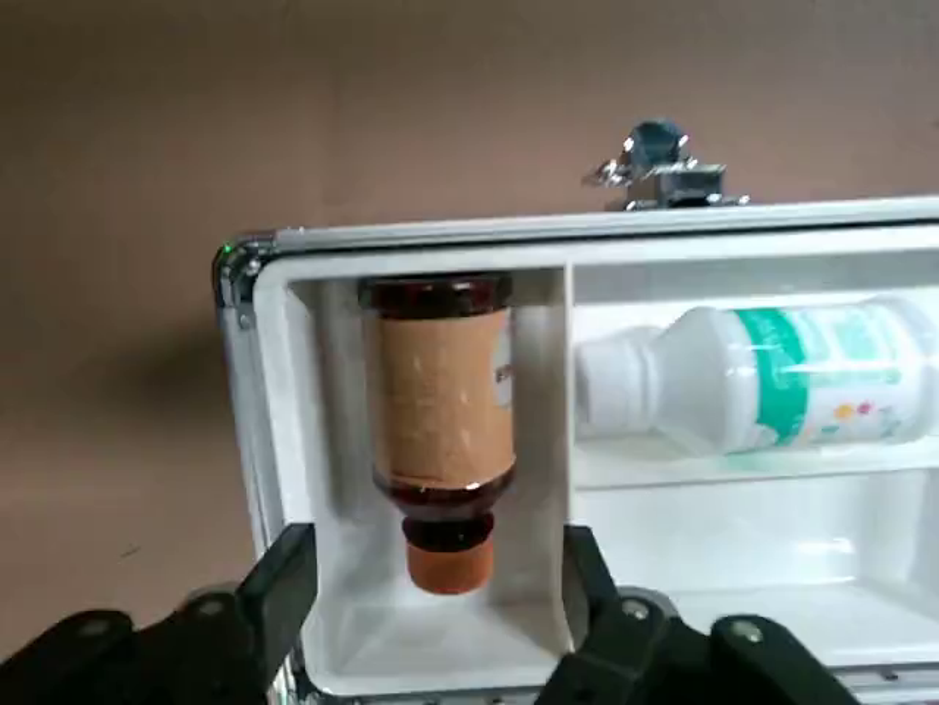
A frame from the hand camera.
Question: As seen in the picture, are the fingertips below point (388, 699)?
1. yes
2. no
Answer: 2

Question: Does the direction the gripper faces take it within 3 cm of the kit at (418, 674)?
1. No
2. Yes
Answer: 1

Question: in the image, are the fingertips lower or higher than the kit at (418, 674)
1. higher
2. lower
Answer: 1

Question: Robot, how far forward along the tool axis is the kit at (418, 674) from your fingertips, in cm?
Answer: 2.0 cm.

